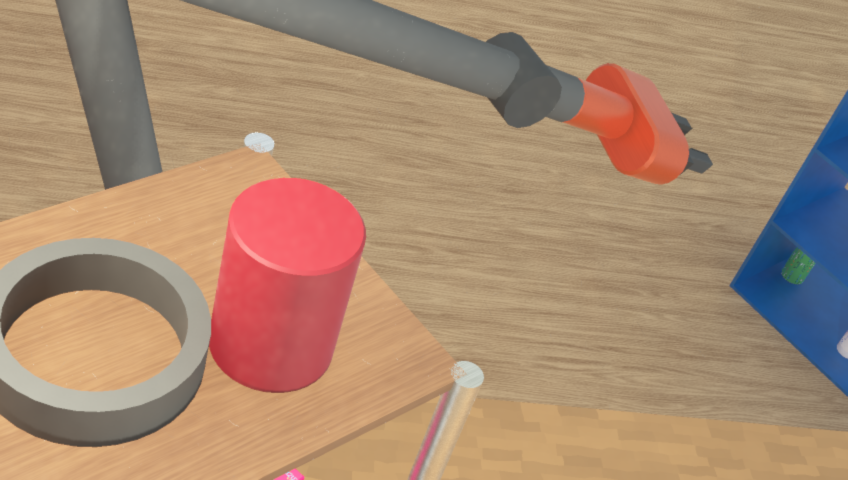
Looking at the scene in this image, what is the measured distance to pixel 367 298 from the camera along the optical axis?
22.75 inches

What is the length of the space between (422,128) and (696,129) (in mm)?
735

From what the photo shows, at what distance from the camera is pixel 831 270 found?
2376mm

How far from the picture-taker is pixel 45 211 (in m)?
0.57

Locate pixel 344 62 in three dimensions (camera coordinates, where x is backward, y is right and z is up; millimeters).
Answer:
(-2834, -189, 423)

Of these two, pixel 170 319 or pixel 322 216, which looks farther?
pixel 170 319

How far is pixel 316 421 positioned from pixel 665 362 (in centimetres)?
193.8

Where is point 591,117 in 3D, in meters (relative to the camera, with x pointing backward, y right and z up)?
(-1.078, 0.152, 0.111)

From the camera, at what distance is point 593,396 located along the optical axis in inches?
89.20

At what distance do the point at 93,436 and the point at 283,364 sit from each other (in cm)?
8.3

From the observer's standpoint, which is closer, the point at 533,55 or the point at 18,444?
the point at 18,444

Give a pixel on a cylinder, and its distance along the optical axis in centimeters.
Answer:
(284, 283), 47.4 centimeters

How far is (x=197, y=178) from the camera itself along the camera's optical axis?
0.61 meters

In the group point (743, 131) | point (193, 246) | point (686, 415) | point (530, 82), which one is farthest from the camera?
point (743, 131)

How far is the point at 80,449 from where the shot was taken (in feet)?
1.58

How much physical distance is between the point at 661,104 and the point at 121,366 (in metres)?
0.75

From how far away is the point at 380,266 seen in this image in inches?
93.60

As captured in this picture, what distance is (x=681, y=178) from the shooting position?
2825mm
